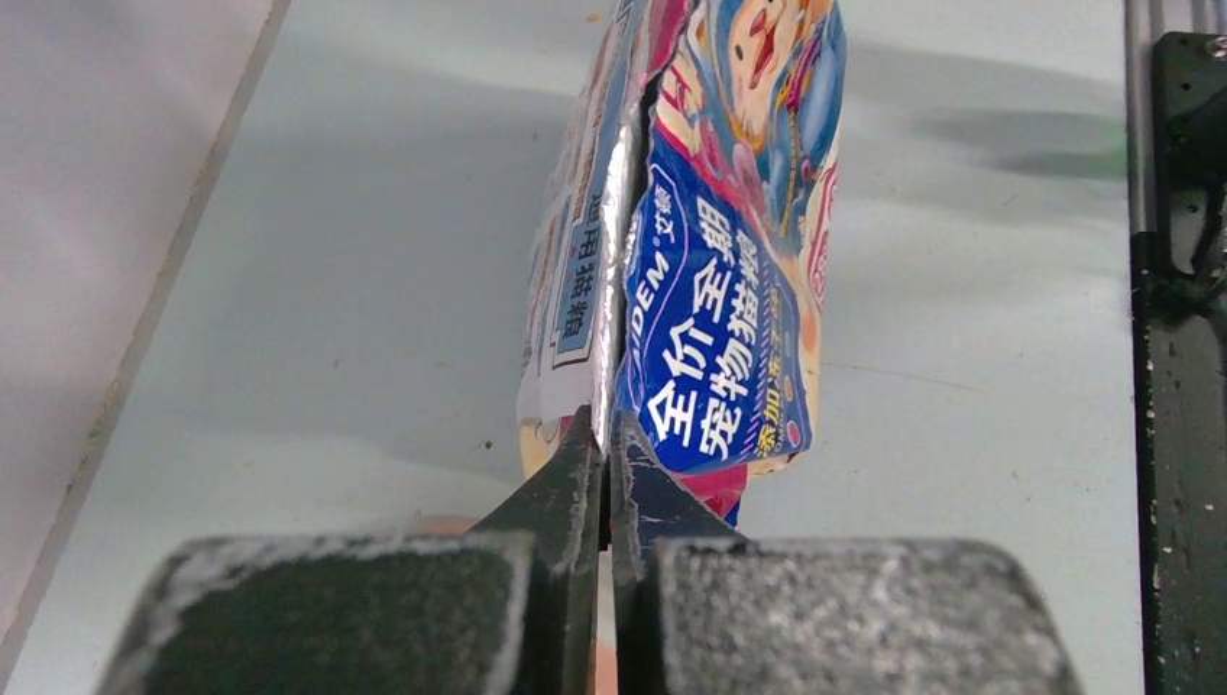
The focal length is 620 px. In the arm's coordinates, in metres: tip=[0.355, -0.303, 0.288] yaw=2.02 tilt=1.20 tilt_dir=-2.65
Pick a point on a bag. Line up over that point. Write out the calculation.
Bag: pixel (722, 288)
Spot straight below the gripper: (658, 503)
Error right in the picture ≈ 0.034 m
Error up in the picture ≈ 0.058 m
Picture right, in the arm's axes = (cos(yaw), sin(yaw)) = (cos(2.02), sin(2.02)) = (-0.434, 0.901)
Picture up, in the arm's axes = (-sin(yaw), cos(yaw)) = (-0.901, -0.434)
Move = error right · picture right + error up · picture up = 0.034 · (-0.434, 0.901) + 0.058 · (-0.901, -0.434) = (-0.067, 0.005) m
New position = tip + move = (0.355, -0.303) + (-0.067, 0.005) = (0.288, -0.298) m
Length of the move = √((-0.067)² + 0.005²) = 0.067 m
Lined up before the move (within 0.02 m)? 0.067 ≥ 0.02, so no
